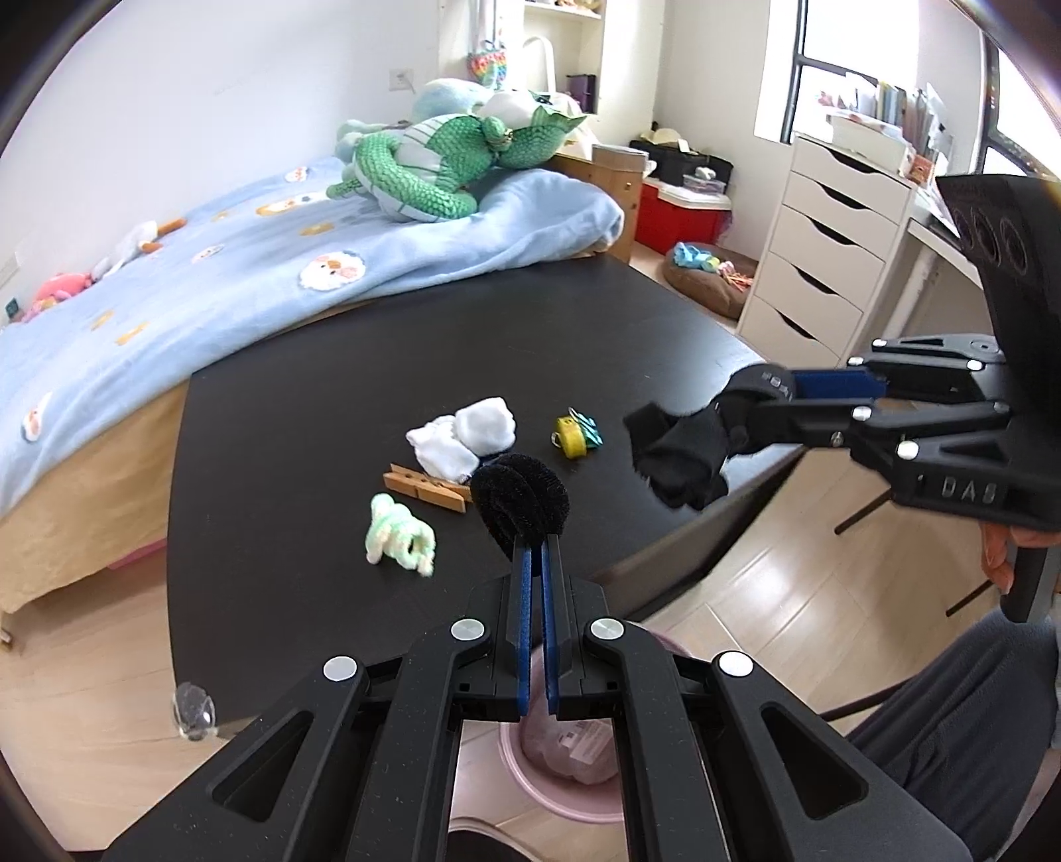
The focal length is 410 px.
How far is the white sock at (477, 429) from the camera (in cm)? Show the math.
True size ≈ 3.8 cm
Opposite edges: (456, 437), (513, 418)
Size in the image = √((513 − 456)² + (437 − 418)²) = 60 px
Distance = focal length × true size / size in the image = 410 × 3.8 / 60 = 26.0 cm
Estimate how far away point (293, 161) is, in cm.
97.1
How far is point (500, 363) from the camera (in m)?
0.359
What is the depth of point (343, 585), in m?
0.215
